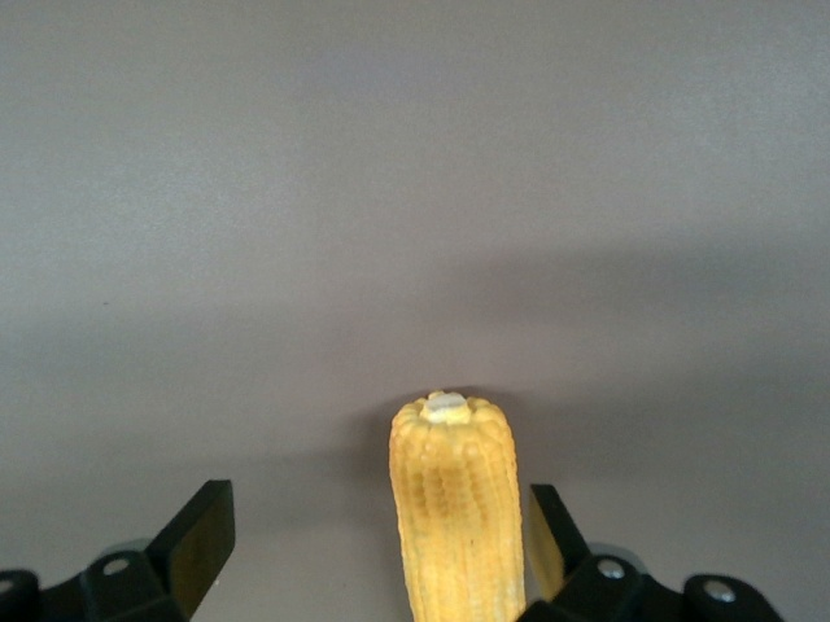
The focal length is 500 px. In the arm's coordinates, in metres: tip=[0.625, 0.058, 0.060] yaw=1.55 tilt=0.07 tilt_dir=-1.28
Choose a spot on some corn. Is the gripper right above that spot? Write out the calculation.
Corn: pixel (450, 441)
Going straight down, the gripper lands at: (394, 458)
Gap right in the image ≈ 0.022 m
Gap up in the image ≈ 0.008 m
Image right, in the arm's axes = (cos(yaw), sin(yaw)) = (cos(1.55), sin(1.55)) = (0.021, 1.000)
Image up, in the arm's axes = (-sin(yaw), cos(yaw)) = (-1.000, 0.021)
Move = gap right × image right + gap up × image up = 0.022 × (0.021, 1.000) + 0.008 × (-1.000, 0.021) = (-0.008, 0.022) m
New position = tip + move = (0.625, 0.058) + (-0.008, 0.022) = (0.617, 0.080) m
Distance to move = √((-0.008)² + 0.022²) = 0.023 m
Lined up (within 0.02 m)? 0.023 ≥ 0.02, so no
